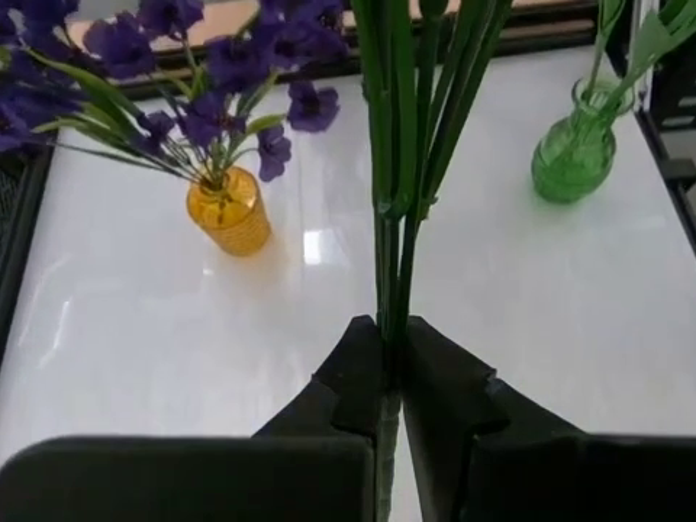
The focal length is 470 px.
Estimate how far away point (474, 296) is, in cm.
47.3
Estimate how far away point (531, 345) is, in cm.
44.8
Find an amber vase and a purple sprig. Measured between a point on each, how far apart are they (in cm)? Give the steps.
Amber vase: at (226, 213), depth ≈ 44.6 cm
Purple sprig: at (389, 218), depth ≈ 10.6 cm
Gap across the image ≈ 12.9 cm
Depth gap = 44.6 - 10.6 = 34.0 cm
Straight-line distance = sqrt(gap across the image^2 + depth gap^2) = sqrt(12.9^2 + 34.0^2) = 36.4 cm
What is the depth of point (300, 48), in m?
0.220
